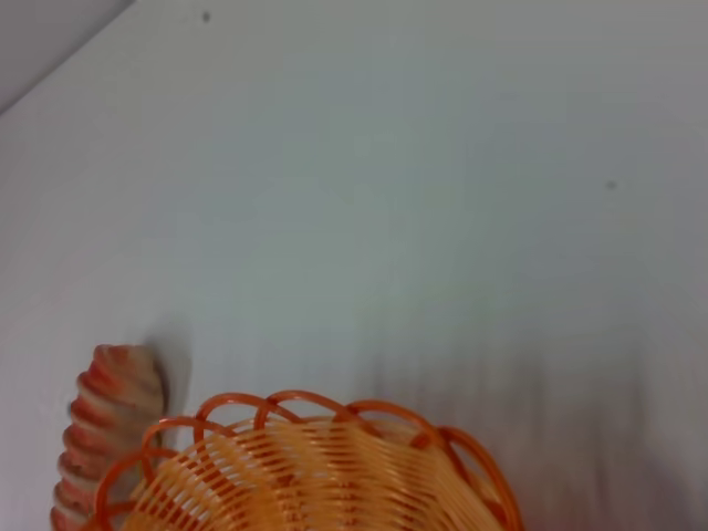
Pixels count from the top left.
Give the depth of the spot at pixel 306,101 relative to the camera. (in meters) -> 0.336 m
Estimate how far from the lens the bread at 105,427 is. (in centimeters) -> 36.0 cm
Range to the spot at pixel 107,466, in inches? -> 14.2 in
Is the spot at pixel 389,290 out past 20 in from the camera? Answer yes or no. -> no
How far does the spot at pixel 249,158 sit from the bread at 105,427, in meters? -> 0.163 m
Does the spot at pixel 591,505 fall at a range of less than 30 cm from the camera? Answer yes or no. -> yes
